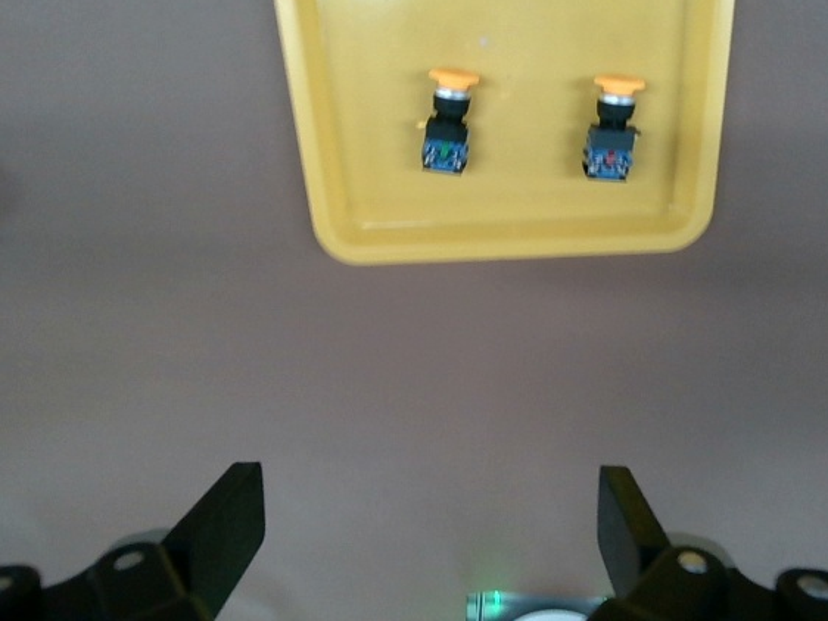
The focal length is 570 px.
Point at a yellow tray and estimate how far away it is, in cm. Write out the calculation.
Position in the image: (514, 33)
Edge pixels: (290, 89), (725, 89)
Apparent size = 725 - 290 = 435 px
True size ≈ 33.2 cm
Depth = focal length · true size / apparent size = 570 · 33.2 / 435 = 43.5 cm
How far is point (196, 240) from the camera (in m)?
0.514
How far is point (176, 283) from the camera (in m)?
0.531
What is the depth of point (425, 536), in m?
0.646
